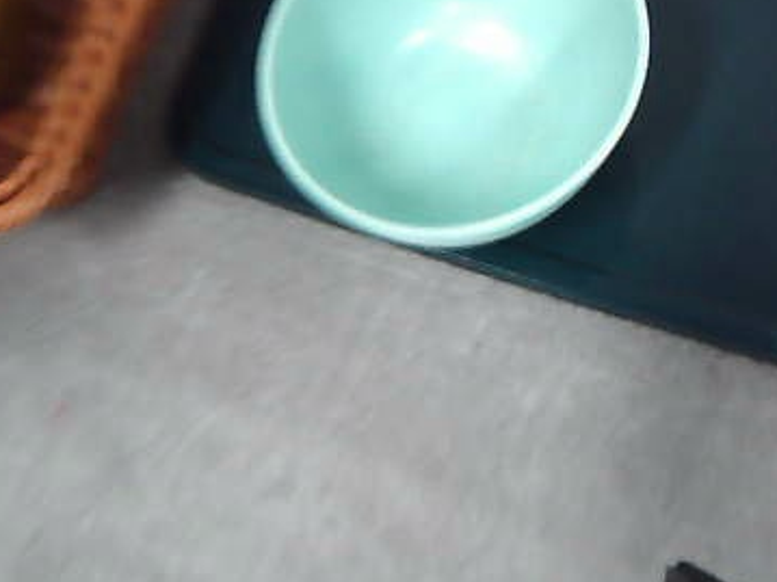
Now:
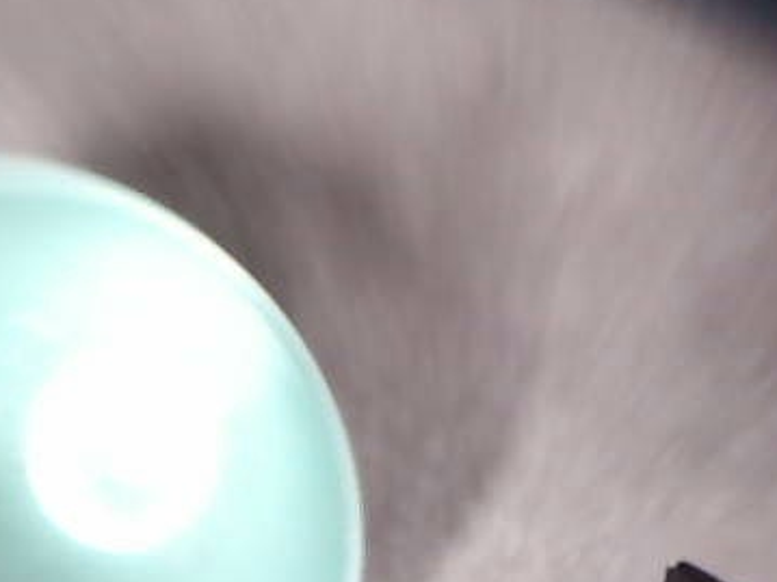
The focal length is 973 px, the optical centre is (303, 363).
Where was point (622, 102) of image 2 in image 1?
[546, 356]
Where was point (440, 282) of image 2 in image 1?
[457, 471]
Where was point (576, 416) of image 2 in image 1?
[553, 545]
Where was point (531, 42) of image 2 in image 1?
[489, 329]
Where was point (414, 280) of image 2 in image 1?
[441, 471]
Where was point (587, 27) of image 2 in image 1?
[519, 318]
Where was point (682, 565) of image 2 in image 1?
on the gripper
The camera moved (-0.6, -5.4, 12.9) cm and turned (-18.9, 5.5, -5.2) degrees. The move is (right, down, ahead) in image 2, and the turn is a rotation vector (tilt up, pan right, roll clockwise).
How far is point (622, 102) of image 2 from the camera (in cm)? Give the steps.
Same point in image 1: (546, 356)
Lens distortion: small
Corrected for the turn = (546, 356) rotated by (18.9, -5.5, 5.2) degrees = (473, 45)
Parallax in x = 473 - 622 = -149 px
Pixels from centre = 473 - 303 = 170 px
Depth = (focal length * move right - pixels from centre * move ahead) / parallax = (973 * (-0.6) - 170 * 12.9) / (-149) = (-583.8 - 2193) / (-149) = -2776.8 / (-149) = 18.6 cm
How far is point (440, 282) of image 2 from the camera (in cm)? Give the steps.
Same point in image 1: (457, 471)
Lens distortion: small
Corrected for the turn = (457, 471) rotated by (18.9, -5.5, 5.2) degrees = (368, 156)
Parallax in y = 156 - 282 = -126 px
Pixels from centre = 156 - 363 = -207 px
Depth = (focal length * move down - pixels from centre * move ahead) / parallax = (973 * (-5.4) - (-207) * 12.9) / (-126) = (-5254.2 - (-2670.3)) / (-126) = -2583.9 / (-126) = 20.5 cm
